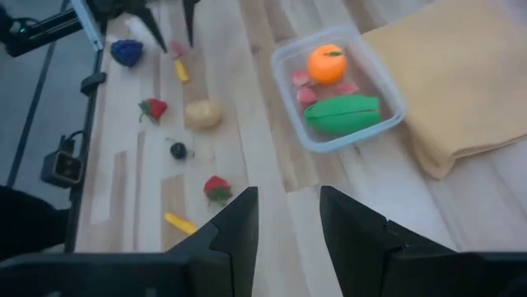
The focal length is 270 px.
[request] width of the orange fruit at (326,61)?
a) 80mm b) 50mm
[reply] b
[request] Between the strawberry at (152,106) and the orange fruit at (326,61), what's closest to the camera?
a) the orange fruit b) the strawberry
[reply] a
